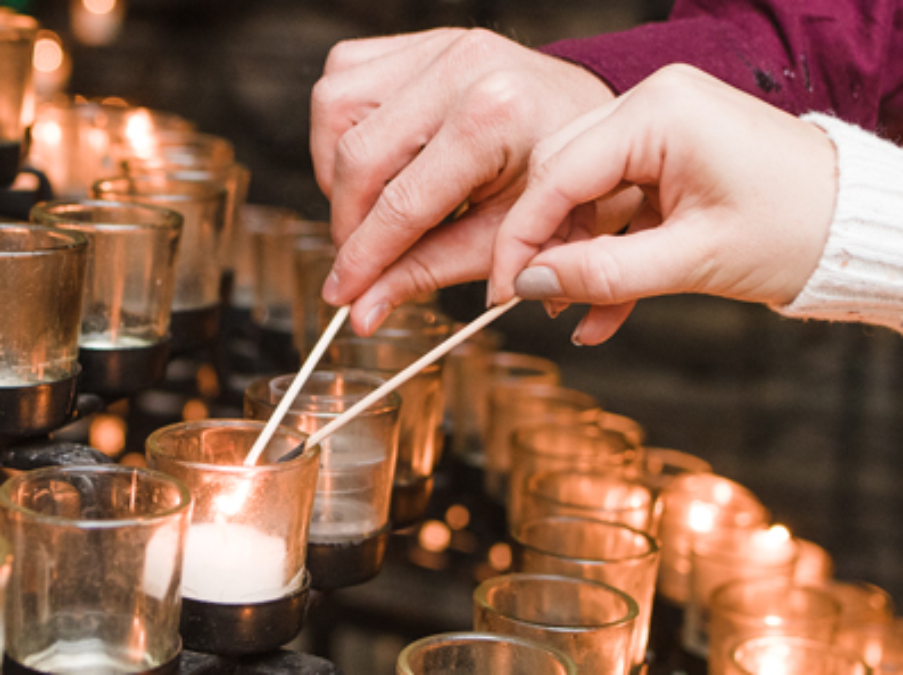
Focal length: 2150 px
Is it the spot at 60,617 or the thin wooden stick at 403,376 that's closer to the camera?
The spot at 60,617

What distance is the spot at 267,521 from the camera at? (Unit: inches)
22.6 inches

What is the distance between the camera and the spot at 496,89? (Unit: inches)
24.4 inches

What's the z-distance of the spot at 224,437 from the camera? (Unit: inches)
23.9 inches

How far is the spot at 224,437 located from the thin wooden stick at 403,376? (Unit: inches)
2.2 inches

Taking depth into account, what's the distance between the spot at 60,617 and the spot at 267,521? (Unit: inches)
2.6 inches

